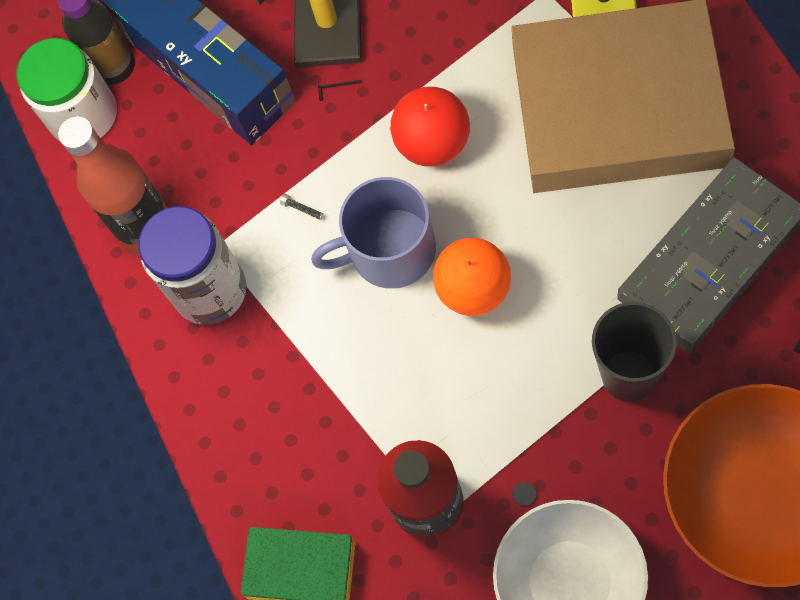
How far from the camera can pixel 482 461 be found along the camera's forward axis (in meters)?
1.33

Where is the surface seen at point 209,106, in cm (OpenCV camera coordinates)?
(-19.9, -20.2, 147.6)

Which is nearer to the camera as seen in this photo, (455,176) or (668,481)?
(668,481)

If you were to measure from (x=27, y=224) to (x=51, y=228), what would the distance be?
42 millimetres

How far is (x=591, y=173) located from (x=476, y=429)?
0.28 meters

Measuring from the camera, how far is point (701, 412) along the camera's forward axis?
1283 millimetres

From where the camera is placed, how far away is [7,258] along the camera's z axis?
7.529 feet

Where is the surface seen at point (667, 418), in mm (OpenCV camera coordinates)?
(251, 111, 1326)

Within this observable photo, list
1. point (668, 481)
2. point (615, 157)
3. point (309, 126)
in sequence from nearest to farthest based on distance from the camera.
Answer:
1. point (668, 481)
2. point (615, 157)
3. point (309, 126)

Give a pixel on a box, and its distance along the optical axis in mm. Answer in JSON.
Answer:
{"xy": [621, 96], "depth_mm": 1391}

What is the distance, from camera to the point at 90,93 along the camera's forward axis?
4.674ft

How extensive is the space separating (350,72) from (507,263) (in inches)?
11.56

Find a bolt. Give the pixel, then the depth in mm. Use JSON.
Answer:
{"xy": [300, 207], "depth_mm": 1430}

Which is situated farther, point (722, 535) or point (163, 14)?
point (163, 14)

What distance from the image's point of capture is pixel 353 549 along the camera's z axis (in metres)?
1.31

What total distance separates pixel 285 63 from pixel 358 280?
0.862ft

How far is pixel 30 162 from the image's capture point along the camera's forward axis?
2.35m

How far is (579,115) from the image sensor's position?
138.9 cm

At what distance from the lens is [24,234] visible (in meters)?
2.31
